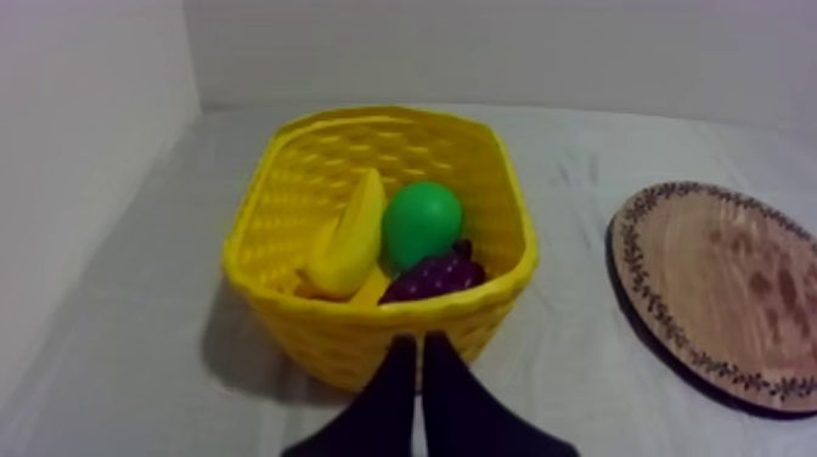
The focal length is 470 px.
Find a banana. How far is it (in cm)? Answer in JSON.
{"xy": [342, 263], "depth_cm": 37.5}
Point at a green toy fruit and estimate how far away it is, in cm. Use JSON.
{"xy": [423, 209], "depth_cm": 36.8}
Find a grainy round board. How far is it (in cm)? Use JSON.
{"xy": [713, 258], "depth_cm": 41.0}
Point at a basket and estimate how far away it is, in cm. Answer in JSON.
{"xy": [421, 145], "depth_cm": 42.0}
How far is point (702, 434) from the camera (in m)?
0.271
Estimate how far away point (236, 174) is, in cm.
55.1
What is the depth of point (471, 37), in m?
0.643
